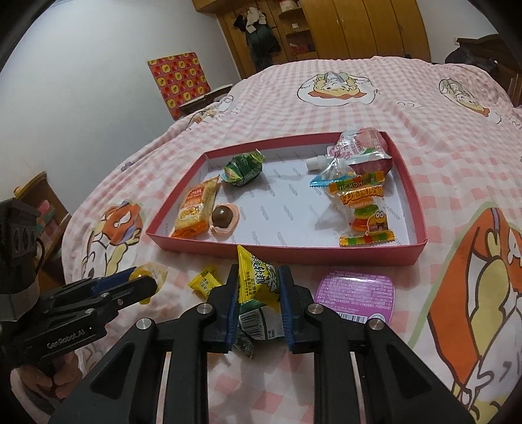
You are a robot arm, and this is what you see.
> Looking at this photo, is the tray at (294,253) or the green wrapped snack at (261,323) farther from where the picture was taken?
the tray
> need distance the orange cracker pack at (196,209) to the pink drink pouch at (362,150)
19.6cm
> Teleop here, how wide is the green packet at (245,166) so I can set the jaws?
5.5cm
> Of the two, the small yellow candy at (204,282) and the yellow candy packet at (256,280), which is closest to the camera?
the yellow candy packet
> Length of the straight line joining the green packet at (245,166) and the purple tin at (356,294)?
18.5cm
